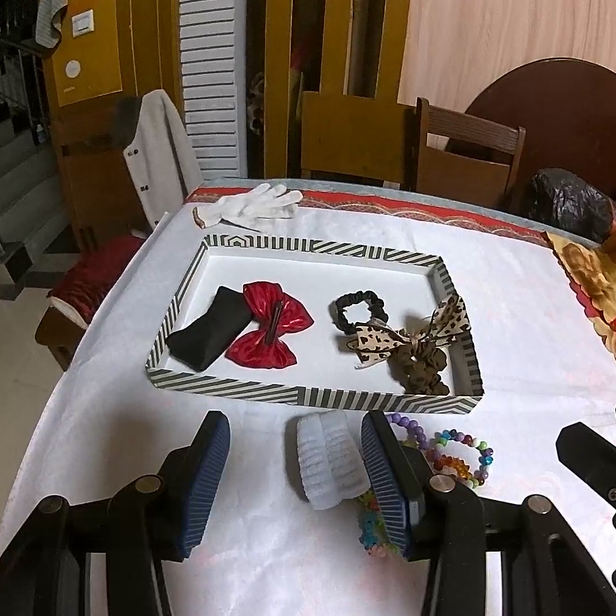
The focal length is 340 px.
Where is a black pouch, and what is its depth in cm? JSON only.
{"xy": [202, 342], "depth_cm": 33.5}
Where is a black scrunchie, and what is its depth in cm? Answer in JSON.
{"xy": [356, 297], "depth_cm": 41.6}
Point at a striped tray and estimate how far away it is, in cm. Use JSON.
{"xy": [464, 362], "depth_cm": 34.3}
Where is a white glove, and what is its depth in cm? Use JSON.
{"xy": [267, 202], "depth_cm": 57.4}
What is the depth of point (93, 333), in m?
0.381
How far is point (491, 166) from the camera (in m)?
0.874
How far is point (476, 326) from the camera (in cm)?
40.7
